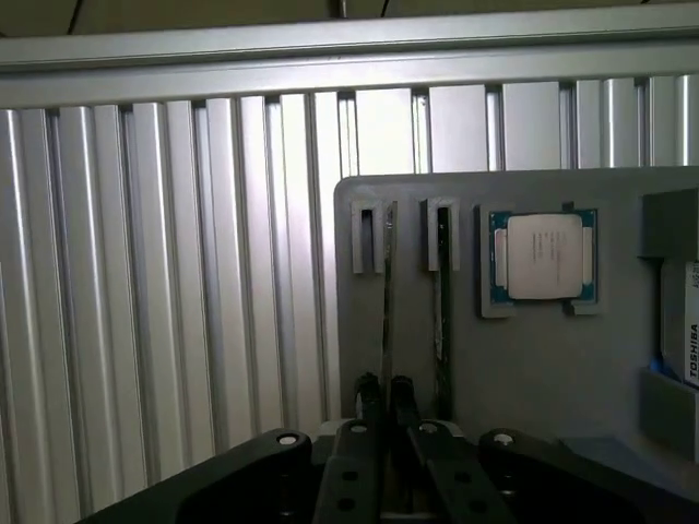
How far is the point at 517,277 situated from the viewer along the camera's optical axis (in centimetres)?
21.5

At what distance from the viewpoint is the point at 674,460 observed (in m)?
0.233

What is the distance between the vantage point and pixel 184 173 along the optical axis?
0.761 feet

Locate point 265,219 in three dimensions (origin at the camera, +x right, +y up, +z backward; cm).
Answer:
(-4.5, 2.5, -23.3)

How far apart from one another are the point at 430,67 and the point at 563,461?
202mm

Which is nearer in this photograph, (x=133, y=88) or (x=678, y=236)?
(x=678, y=236)

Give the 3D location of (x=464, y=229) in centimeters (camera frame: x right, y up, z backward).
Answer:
(6.1, 1.9, -22.5)

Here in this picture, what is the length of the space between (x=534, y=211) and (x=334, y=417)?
15.4 centimetres

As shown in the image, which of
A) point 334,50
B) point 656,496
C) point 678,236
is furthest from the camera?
point 334,50

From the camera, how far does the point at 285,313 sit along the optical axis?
236 millimetres

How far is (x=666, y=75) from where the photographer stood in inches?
8.97

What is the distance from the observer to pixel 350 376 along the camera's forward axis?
232 mm

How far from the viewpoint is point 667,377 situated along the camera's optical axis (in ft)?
0.706

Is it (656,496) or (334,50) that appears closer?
(656,496)

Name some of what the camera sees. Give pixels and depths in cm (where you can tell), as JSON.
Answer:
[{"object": "ram", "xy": [388, 294]}, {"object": "square silver processor chip", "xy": [544, 254], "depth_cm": 21.4}, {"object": "grey holder plate", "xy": [513, 371], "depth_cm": 23.0}]

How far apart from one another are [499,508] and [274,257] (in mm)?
181

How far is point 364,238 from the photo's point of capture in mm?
212

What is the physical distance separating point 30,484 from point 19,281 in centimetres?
11.5
